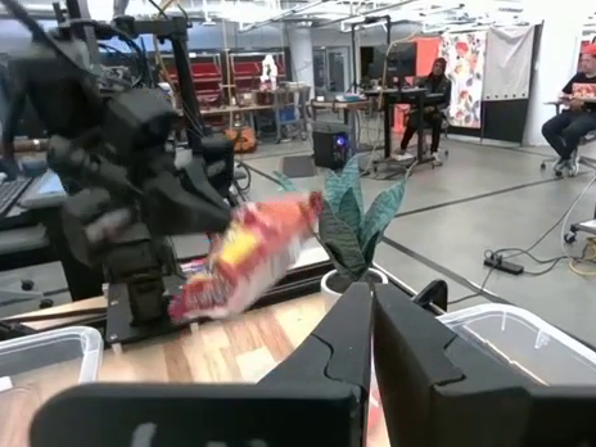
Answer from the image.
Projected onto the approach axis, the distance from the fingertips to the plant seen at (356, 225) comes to 42.8 cm.
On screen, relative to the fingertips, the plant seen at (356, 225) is higher.
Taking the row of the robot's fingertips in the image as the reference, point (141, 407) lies below it.
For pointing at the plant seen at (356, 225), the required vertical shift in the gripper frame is down.
